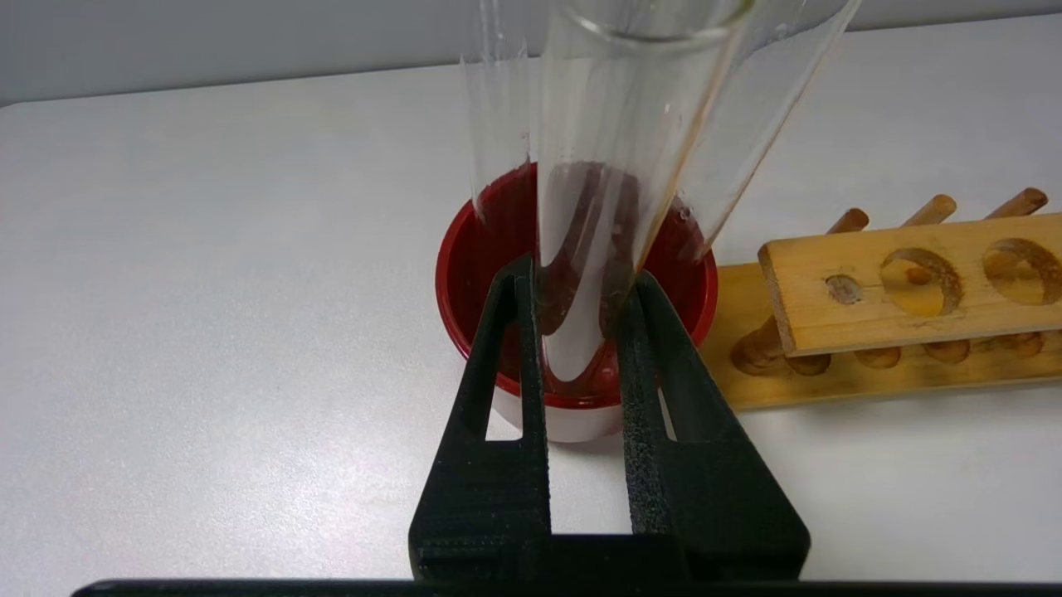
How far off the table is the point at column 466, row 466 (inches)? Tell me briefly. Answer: It's 5.8 inches up.
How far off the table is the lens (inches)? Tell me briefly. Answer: The camera is at 9.0 inches.
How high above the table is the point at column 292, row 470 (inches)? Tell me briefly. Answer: Its height is 0.0 inches.
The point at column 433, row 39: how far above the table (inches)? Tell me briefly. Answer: It's 0.6 inches up.
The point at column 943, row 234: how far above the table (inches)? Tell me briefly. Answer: Its height is 3.5 inches.
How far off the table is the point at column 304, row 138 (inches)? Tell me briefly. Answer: Its height is 0.0 inches.
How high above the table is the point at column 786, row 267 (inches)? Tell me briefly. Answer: Its height is 3.5 inches.
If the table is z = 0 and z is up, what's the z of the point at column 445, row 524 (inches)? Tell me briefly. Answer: Its height is 6.0 inches.
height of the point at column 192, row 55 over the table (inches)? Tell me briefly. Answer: It's 0.7 inches up.
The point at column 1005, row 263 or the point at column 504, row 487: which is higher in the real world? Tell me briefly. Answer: The point at column 504, row 487 is higher.
